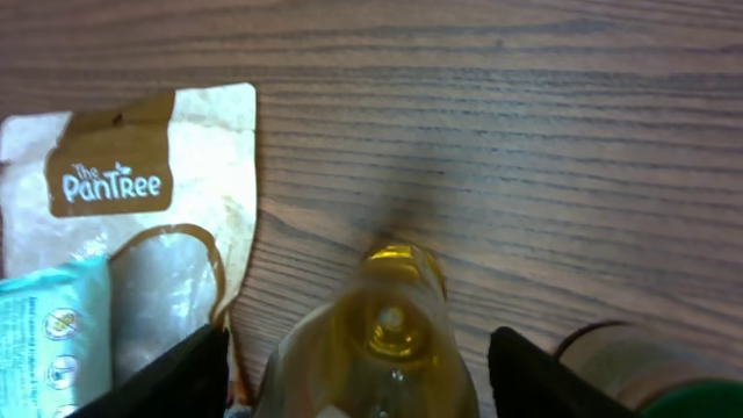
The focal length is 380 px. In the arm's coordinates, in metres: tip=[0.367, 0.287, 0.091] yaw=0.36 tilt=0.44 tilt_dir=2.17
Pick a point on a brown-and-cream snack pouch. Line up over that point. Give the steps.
Brown-and-cream snack pouch: at (128, 180)
Spot straight below the gripper: (390, 276)
Offset right in the image: about -0.134 m
Offset up in the image: about 0.047 m
Image right, in the arm's axes = (cos(yaw), sin(yaw)) = (cos(0.36), sin(0.36)) = (0.936, 0.352)
Image up, in the arm's axes = (-sin(yaw), cos(yaw)) = (-0.352, 0.936)
Move = offset right * image right + offset up * image up = -0.134 * (0.936, 0.352) + 0.047 * (-0.352, 0.936) = (-0.142, -0.003) m
Target = tip + move = (0.367, 0.287) + (-0.142, -0.003) = (0.225, 0.284) m
Distance to move = sqrt((-0.142)^2 + (-0.003)^2) = 0.142 m
Lined up already (within 0.02 m)? 0.142 >= 0.02, so no
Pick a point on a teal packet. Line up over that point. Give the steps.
Teal packet: at (55, 300)
Spot straight below the gripper: (390, 276)
Offset right in the image: about -0.139 m
Offset up in the image: about -0.006 m
Image right, in the arm's axes = (cos(yaw), sin(yaw)) = (cos(0.36), sin(0.36)) = (0.936, 0.352)
Image up, in the arm's axes = (-sin(yaw), cos(yaw)) = (-0.352, 0.936)
Move = offset right * image right + offset up * image up = -0.139 * (0.936, 0.352) + (-0.006) * (-0.352, 0.936) = (-0.128, -0.055) m
Target = tip + move = (0.367, 0.287) + (-0.128, -0.055) = (0.239, 0.232) m
Distance to move = sqrt((-0.128)^2 + (-0.055)^2) = 0.139 m
Lined up already (within 0.02 m)? 0.139 >= 0.02, so no
